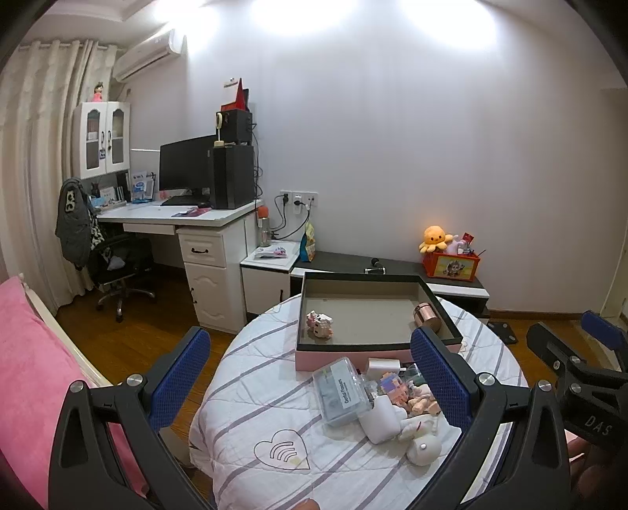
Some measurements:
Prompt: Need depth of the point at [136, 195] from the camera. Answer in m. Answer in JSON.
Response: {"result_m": 1.747}

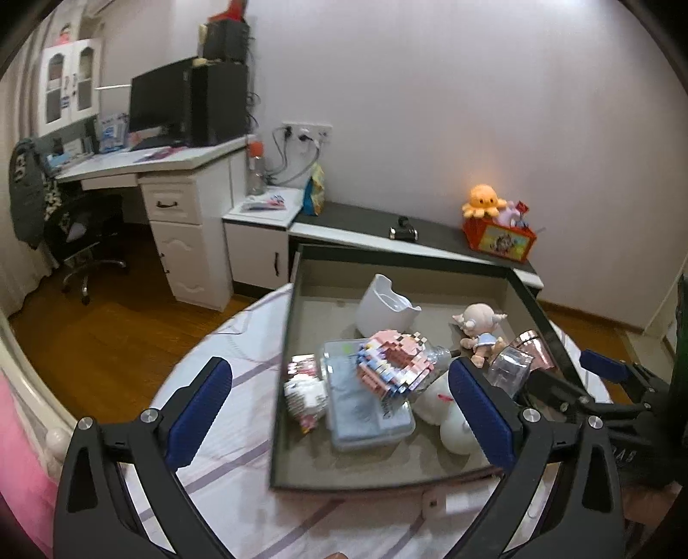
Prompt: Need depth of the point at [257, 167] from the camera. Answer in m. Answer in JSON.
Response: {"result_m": 1.122}

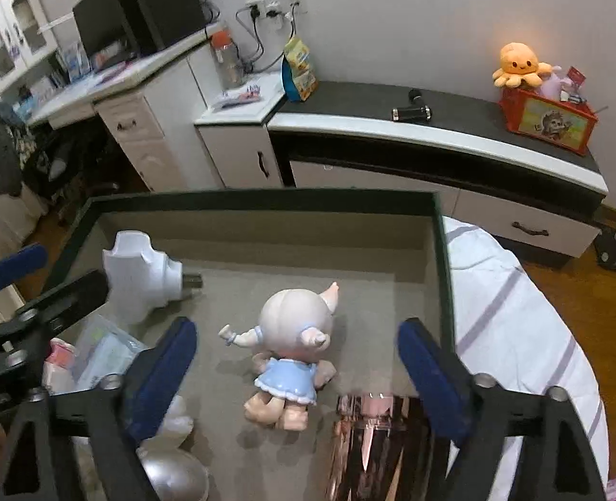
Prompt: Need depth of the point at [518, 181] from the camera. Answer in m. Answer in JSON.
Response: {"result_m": 0.719}

